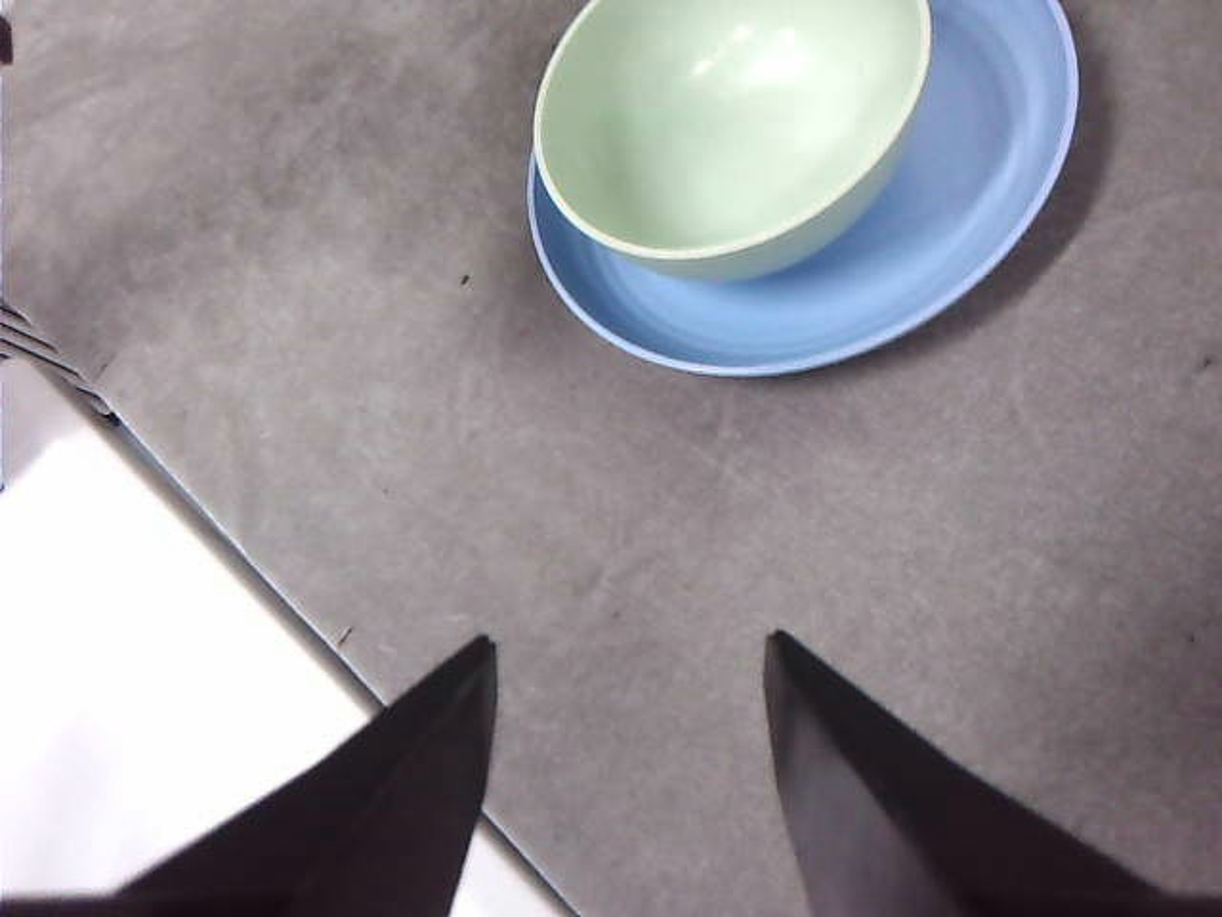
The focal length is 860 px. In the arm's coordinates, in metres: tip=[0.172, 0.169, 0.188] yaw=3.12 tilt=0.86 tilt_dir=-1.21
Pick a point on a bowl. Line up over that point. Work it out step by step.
Bowl: at (736, 115)
Going straight down, the gripper lands at: (841, 756)
Error right in the image ≈ -0.016 m
Error up in the image ≈ 0.243 m
Image right, in the arm's axes = (cos(yaw), sin(yaw)) = (cos(3.12), sin(3.12)) = (-1.000, 0.022)
Image up, in the arm's axes = (-sin(yaw), cos(yaw)) = (-0.022, -1.000)
Move = error right * image right + error up * image up = -0.016 * (-1.000, 0.022) + 0.243 * (-0.022, -1.000) = (0.011, -0.243) m
Goal = tip + move = (0.172, 0.169) + (0.011, -0.243) = (0.183, -0.074) m
Distance to move = sqrt(0.011^2 + (-0.243)^2) = 0.243 m
Lined up before the move (within 0.02 m)? 0.243 >= 0.02, so no
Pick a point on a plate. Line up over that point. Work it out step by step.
Plate: at (955, 230)
Going straight down, the gripper lands at: (841, 756)
Error right in the image ≈ 0.056 m
Error up in the image ≈ 0.168 m
Image right, in the arm's axes = (cos(yaw), sin(yaw)) = (cos(3.12), sin(3.12)) = (-1.000, 0.022)
Image up, in the arm's axes = (-sin(yaw), cos(yaw)) = (-0.022, -1.000)
Move = error right * image right + error up * image up = 0.056 * (-1.000, 0.022) + 0.168 * (-0.022, -1.000) = (-0.060, -0.167) m
Goal = tip + move = (0.172, 0.169) + (-0.060, -0.167) = (0.112, 0.002) m
Distance to move = sqrt((-0.060)^2 + (-0.167)^2) = 0.177 m
Lined up before the move (within 0.02 m)? 0.177 >= 0.02, so no
